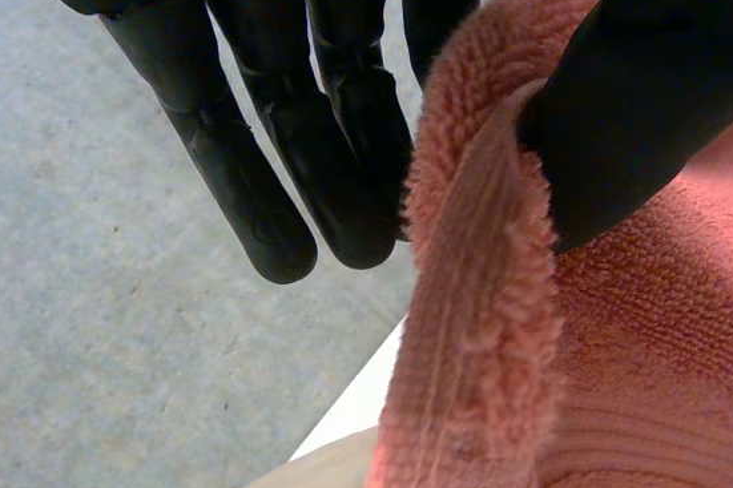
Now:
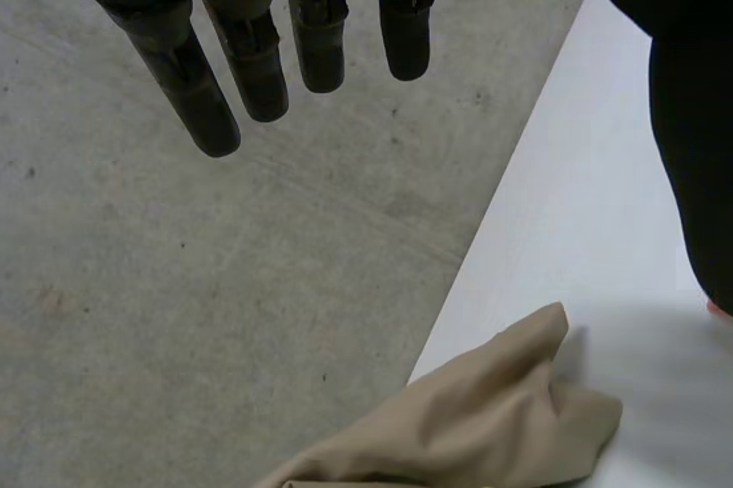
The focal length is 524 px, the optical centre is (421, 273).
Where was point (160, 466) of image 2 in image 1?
[4, 466]
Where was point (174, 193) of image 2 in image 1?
[125, 173]
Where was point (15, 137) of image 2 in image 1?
out of view
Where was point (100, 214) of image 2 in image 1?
[32, 170]
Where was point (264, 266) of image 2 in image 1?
[197, 274]
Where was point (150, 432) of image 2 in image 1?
[6, 424]
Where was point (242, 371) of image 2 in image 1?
[138, 379]
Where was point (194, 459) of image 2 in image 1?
[49, 466]
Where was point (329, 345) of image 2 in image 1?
[241, 373]
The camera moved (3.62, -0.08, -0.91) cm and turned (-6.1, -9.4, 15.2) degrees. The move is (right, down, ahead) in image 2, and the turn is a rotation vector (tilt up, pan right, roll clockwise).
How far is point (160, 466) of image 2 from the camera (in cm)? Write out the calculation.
Match in image 1: (4, 466)
Lens distortion: small
With the camera's turn undone = (4, 466) rotated by (6.1, 9.4, -15.2) degrees = (188, 468)
Parallax in x = 188 - 160 = 28 px
Pixels from centre = 188 - 421 = -233 px
Depth = (focal length × move right - pixels from centre × move ahead) / parallax = (524 × 3.62 - (-233) × (-0.91)) / 28 = (1896.88 - 212.03) / 28 = 1684.85 / 28 = 60.2 cm
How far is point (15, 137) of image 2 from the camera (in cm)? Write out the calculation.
Match in image 1: out of view, so can't triangulate
Estimated depth ≈ 56.0 cm
